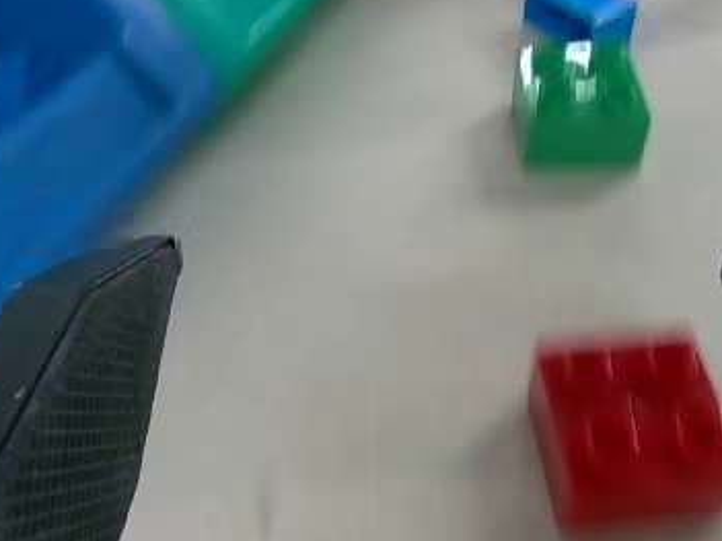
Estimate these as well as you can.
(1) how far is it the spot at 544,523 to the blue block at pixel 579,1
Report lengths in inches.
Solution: 6.5 inches
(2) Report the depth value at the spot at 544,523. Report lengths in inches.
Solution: 5.9 inches
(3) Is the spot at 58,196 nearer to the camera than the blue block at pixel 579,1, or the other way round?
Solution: The spot at 58,196
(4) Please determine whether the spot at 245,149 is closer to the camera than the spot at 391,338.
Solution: No
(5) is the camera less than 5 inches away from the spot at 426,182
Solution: No
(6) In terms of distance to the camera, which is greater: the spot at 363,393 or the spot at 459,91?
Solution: The spot at 459,91
